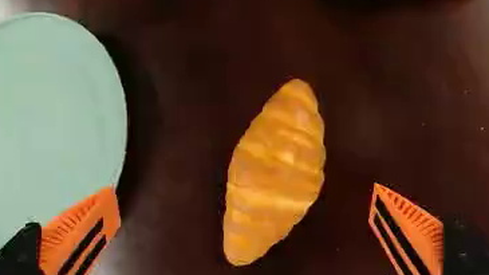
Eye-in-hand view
[request] How much length does the croissant seen at (x=276, y=172) have in millimeters?
[reply] roughly 122 mm
[request] How wide should I open the fingers to get around the croissant seen at (x=276, y=172) in millimeters?
[reply] roughly 67 mm
[request] Tell me how far into the scene the croissant seen at (x=276, y=172) sits, measured from the camera. (Unit: millimeters)
[reply] roughly 214 mm
[request] what depth is the green plate seen at (x=27, y=138) at
(Unit: millimeters)
[reply] roughly 322 mm
